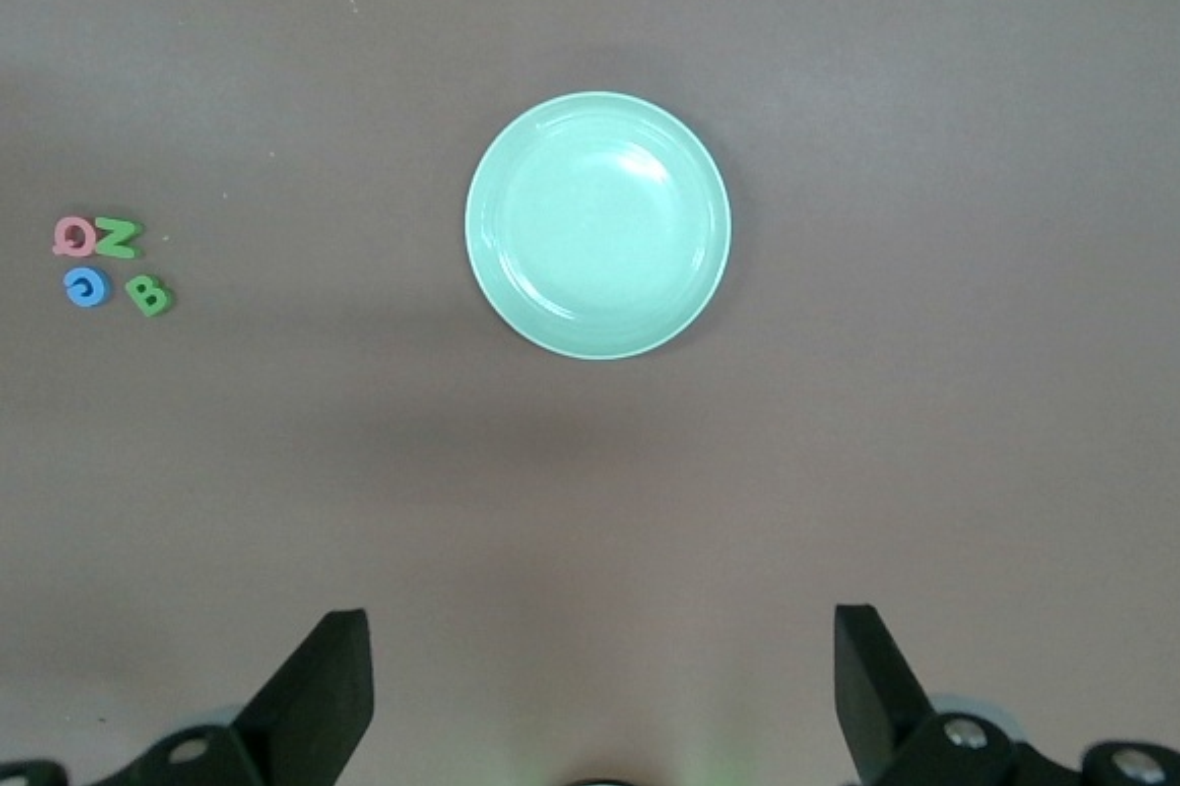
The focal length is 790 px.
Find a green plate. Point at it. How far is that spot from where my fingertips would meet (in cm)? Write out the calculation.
Where the fingertips would meet: at (602, 620), depth ≈ 16.4 cm
Green plate: at (596, 222), depth ≈ 60.5 cm
Forward = object depth - fingertip depth = 60.5 - 16.4 = 44.1 cm
Right of the fingertips ≈ -3.4 cm
Down from the fingertips ≈ -14.6 cm
Distance = √(forward² + right² + down²) = √(44.1² + (-3.4)² + (-14.6)²) = 46.6 cm
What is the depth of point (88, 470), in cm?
66.0
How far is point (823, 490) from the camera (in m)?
0.643
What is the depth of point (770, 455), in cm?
63.9
